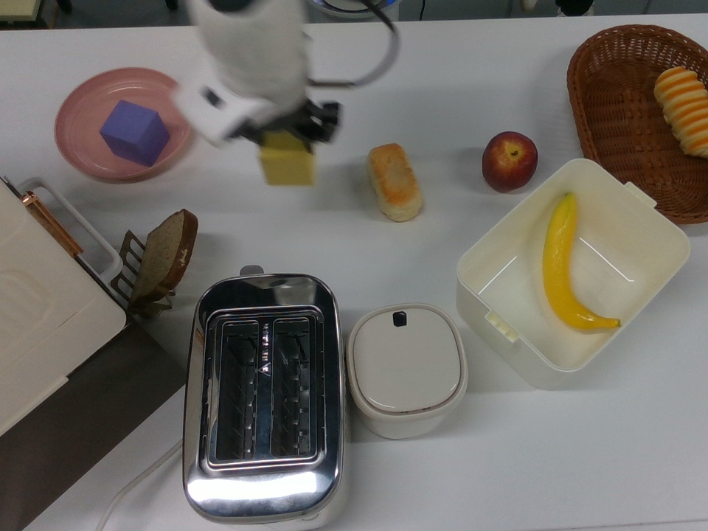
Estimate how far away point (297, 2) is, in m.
0.510
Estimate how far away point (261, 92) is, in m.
0.582
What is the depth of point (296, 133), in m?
0.739
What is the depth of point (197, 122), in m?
0.602
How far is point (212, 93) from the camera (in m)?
0.598
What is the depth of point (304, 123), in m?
0.724
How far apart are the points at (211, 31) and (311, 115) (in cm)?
21.6
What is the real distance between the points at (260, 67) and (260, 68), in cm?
0.1
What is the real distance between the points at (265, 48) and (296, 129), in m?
0.210
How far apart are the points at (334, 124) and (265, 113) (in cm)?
12.3
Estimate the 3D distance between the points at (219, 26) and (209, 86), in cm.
11.6
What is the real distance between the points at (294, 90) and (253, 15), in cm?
12.6
